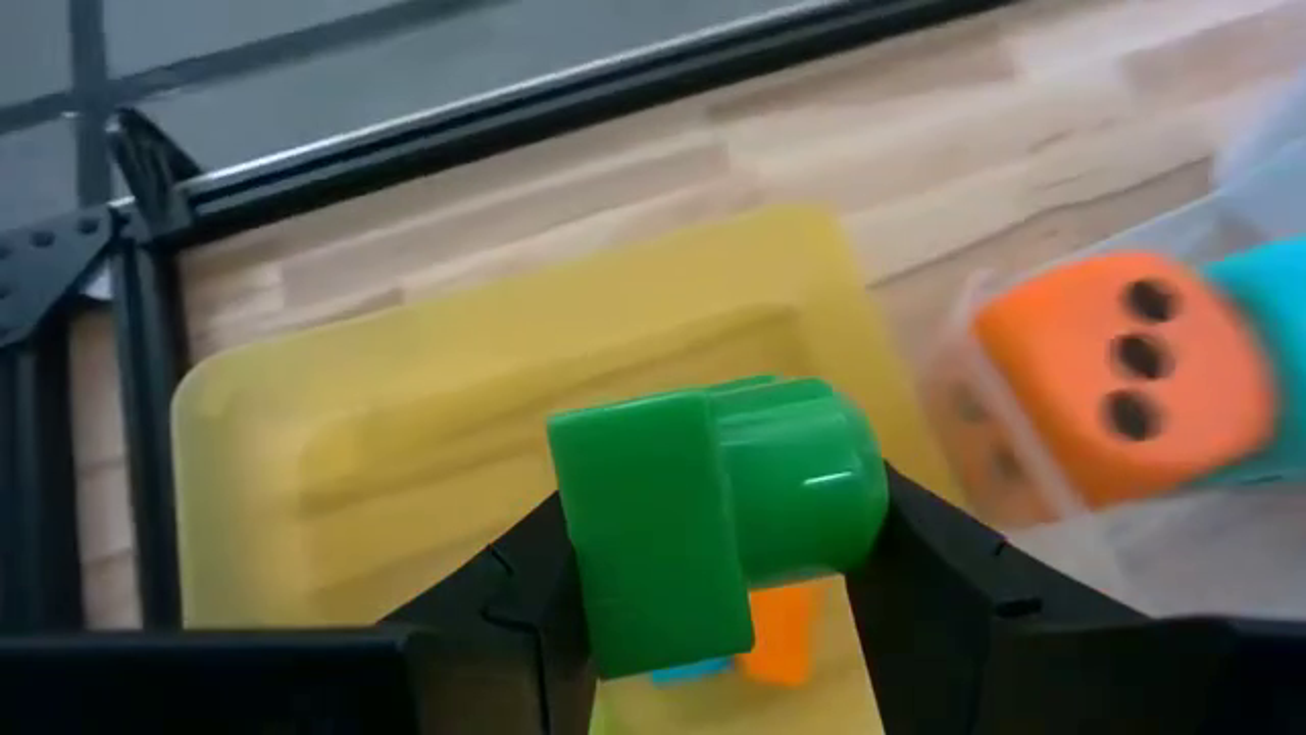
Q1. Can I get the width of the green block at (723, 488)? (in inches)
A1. 1.5

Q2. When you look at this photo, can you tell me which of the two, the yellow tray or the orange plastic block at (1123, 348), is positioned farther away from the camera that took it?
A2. yellow tray

